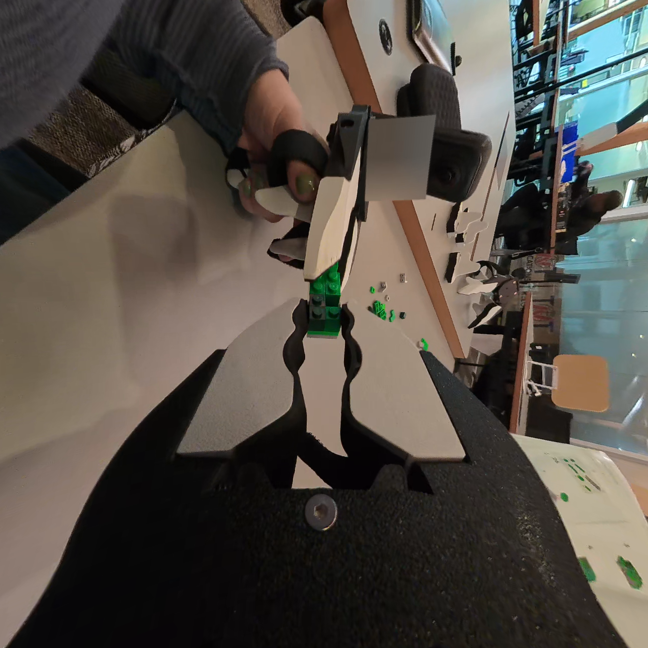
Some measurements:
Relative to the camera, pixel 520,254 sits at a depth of 3.2 meters.
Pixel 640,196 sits 4.4 meters from the camera.
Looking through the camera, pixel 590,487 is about 0.4 meters away.
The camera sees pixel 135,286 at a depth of 0.2 meters.
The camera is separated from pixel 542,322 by 4.0 meters.
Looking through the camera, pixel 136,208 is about 0.2 meters away.
